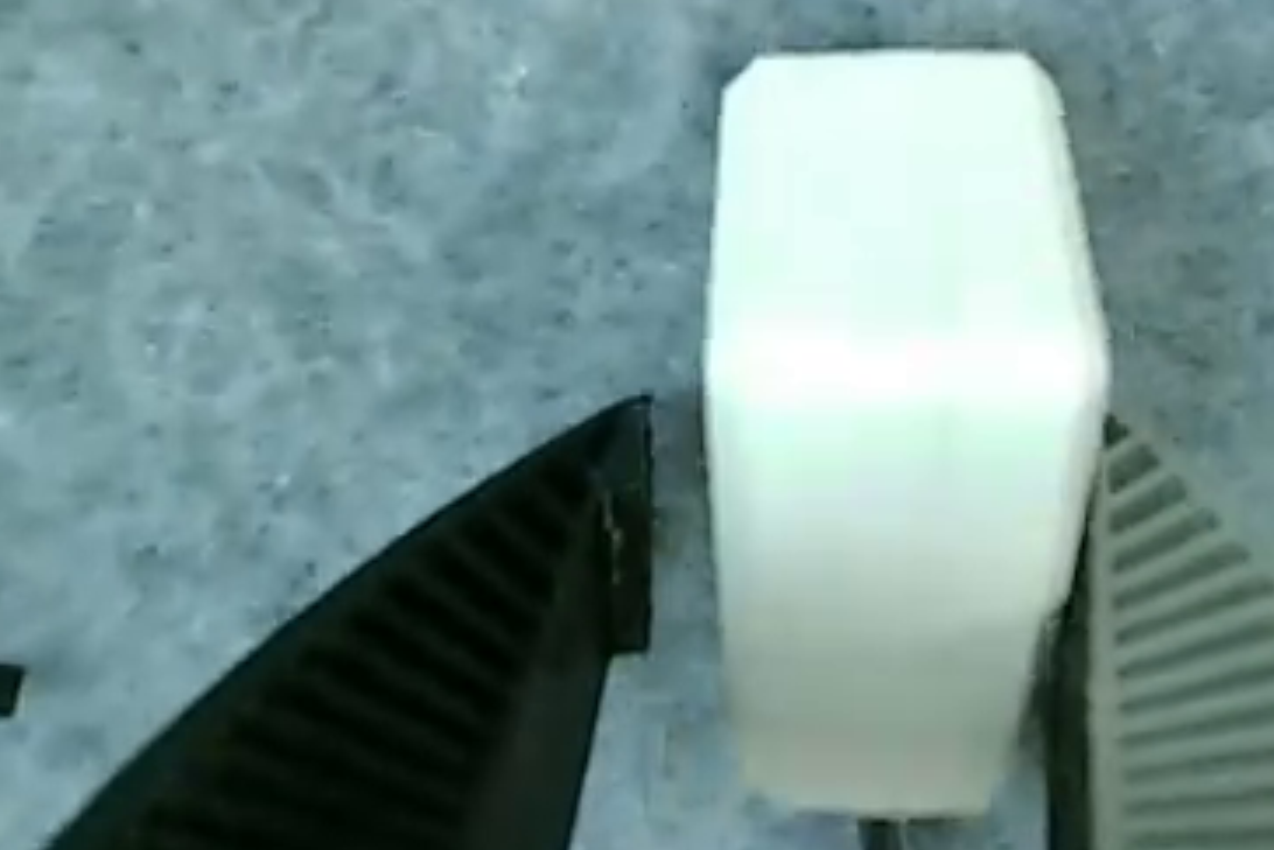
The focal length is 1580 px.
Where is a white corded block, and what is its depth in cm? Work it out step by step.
Position in the image: (904, 316)
Endpoints: (708, 435), (1100, 435)
Apparent size = 1100 − 708 = 392 px
True size ≈ 2.3 cm
Distance = focal length × true size / apparent size = 1580 × 2.3 / 392 = 9.3 cm
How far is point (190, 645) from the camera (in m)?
0.129
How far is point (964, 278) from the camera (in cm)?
9.1
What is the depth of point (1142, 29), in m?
0.106
